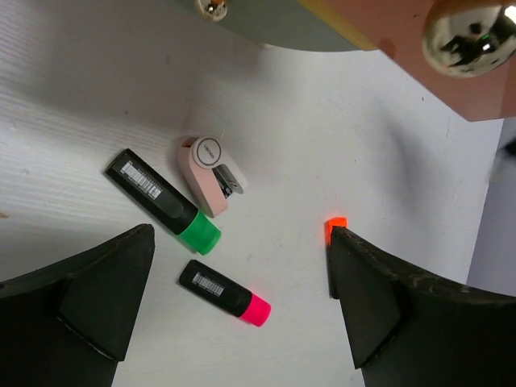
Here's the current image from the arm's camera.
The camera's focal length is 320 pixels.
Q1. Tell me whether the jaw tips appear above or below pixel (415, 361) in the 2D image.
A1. above

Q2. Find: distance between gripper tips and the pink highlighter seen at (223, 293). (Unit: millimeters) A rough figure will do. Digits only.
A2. 152

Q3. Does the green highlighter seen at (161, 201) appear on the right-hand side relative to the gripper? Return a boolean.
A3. false

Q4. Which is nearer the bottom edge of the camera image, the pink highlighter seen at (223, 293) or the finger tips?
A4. the pink highlighter seen at (223, 293)

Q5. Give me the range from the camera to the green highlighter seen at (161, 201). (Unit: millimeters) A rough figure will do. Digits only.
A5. 237

